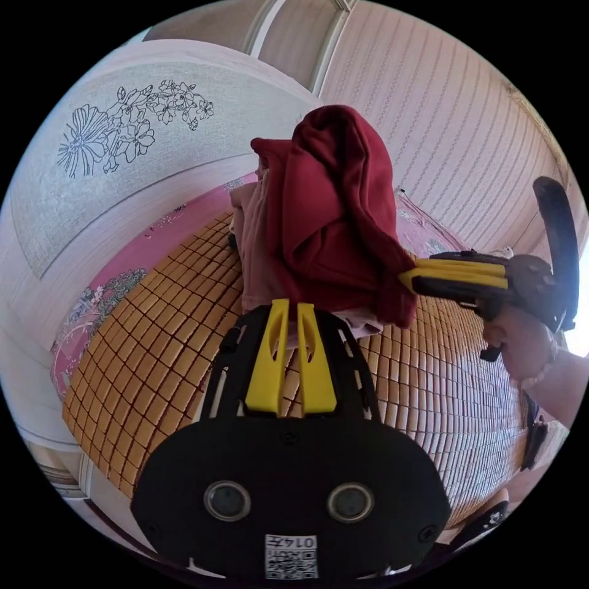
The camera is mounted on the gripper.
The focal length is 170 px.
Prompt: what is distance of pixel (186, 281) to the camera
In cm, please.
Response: Depth: 24 cm.

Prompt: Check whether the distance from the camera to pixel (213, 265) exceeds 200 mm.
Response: yes

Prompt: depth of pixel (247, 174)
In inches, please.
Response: That's 21 in.

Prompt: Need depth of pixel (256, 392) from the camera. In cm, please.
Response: 6 cm, roughly.

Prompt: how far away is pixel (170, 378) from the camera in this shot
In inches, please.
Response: It's roughly 6 in from the lens.

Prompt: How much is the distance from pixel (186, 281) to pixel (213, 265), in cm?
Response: Close to 5 cm.

